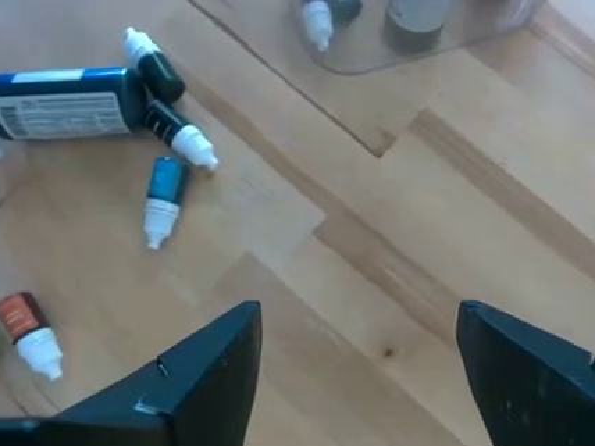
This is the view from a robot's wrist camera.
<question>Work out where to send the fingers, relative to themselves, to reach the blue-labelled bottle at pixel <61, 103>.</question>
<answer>Left 5.8 inches / up 1.8 inches / forward 5.7 inches</answer>
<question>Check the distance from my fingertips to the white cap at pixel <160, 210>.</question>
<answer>Roughly 6.6 inches</answer>
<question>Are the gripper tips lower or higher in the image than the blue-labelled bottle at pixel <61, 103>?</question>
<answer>Lower</answer>
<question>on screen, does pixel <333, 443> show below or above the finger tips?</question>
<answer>Below</answer>
